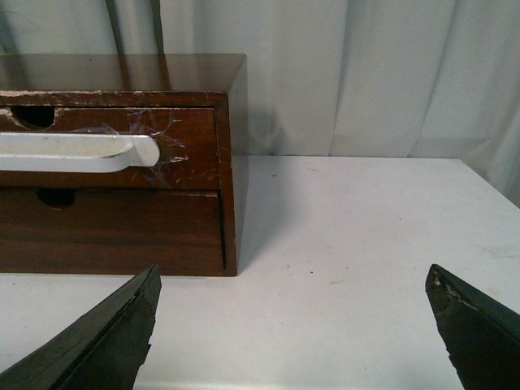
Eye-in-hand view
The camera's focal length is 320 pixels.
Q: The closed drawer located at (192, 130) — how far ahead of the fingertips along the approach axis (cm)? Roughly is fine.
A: 20
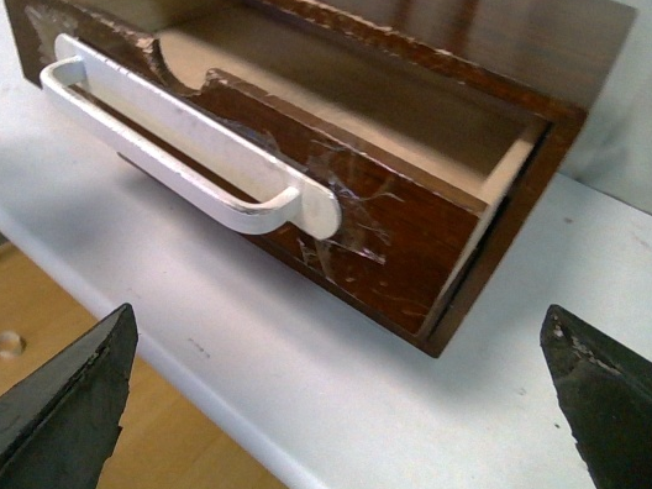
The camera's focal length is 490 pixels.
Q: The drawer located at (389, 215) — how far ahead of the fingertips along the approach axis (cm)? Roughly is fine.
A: 10
